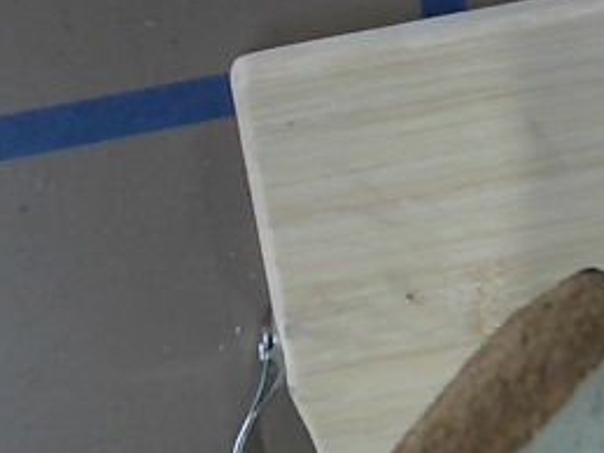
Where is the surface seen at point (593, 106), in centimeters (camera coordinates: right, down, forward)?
(6.3, -2.6, 23.7)

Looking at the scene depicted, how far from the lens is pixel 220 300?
0.26 metres

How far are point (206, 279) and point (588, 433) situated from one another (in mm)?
111

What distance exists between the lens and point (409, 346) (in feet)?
0.83

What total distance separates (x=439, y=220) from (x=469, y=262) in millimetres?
13

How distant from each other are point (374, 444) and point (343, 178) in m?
0.07

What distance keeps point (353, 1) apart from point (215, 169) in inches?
1.90

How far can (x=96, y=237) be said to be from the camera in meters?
0.25

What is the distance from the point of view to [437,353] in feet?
0.83

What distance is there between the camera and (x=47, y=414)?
266 millimetres

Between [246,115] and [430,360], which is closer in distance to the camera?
[246,115]

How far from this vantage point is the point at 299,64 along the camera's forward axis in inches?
9.01

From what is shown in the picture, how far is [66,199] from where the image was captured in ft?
0.81

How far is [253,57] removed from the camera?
237 millimetres

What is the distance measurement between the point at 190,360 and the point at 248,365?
0.57 inches

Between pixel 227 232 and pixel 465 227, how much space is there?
5.5 centimetres

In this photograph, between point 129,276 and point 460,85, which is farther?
point 129,276

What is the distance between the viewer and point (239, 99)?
232mm

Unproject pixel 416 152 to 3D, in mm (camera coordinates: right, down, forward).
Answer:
(25, -16, 237)

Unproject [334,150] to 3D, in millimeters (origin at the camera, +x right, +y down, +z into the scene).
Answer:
(7, -16, 234)
